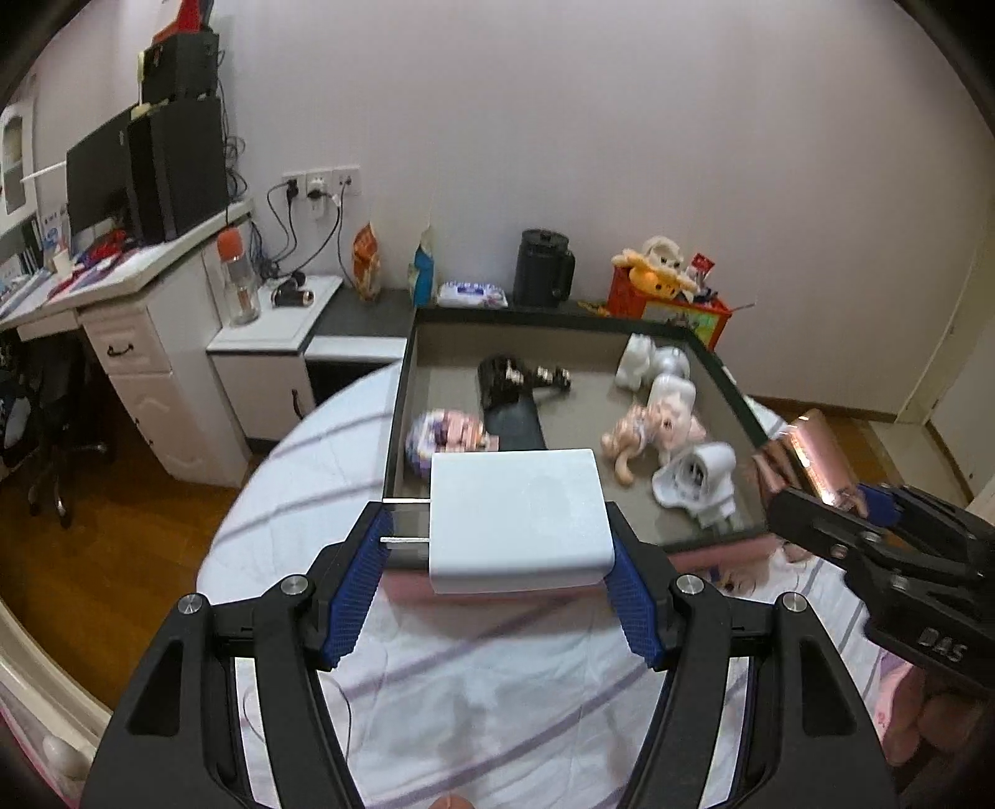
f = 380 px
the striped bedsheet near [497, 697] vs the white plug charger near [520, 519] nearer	white plug charger
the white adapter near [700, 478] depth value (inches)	9.4
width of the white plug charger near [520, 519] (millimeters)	47
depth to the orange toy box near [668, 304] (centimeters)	91.0
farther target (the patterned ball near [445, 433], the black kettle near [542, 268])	black kettle
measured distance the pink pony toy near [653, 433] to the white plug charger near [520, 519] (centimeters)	20.1
